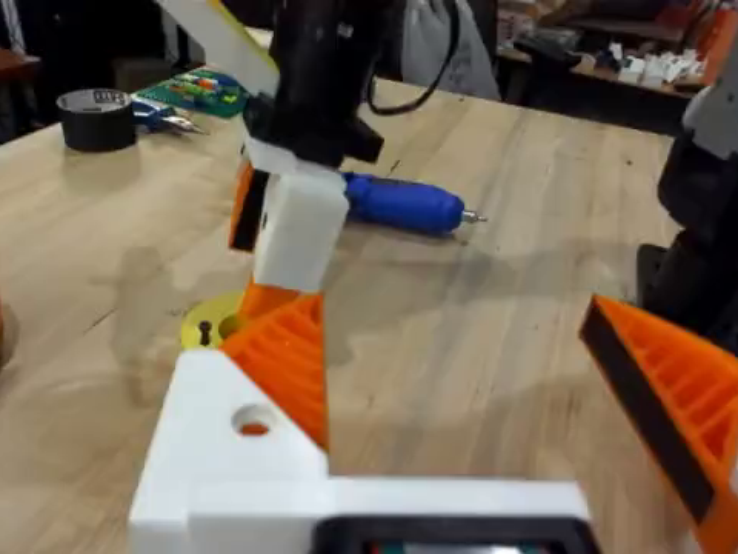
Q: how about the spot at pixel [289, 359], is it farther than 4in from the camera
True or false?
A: True
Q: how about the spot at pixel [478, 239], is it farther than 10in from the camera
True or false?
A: True
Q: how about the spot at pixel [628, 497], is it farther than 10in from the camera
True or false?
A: True
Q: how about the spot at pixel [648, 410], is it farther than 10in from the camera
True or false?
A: False
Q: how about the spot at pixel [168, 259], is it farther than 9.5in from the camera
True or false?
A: True
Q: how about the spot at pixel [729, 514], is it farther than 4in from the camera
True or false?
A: True
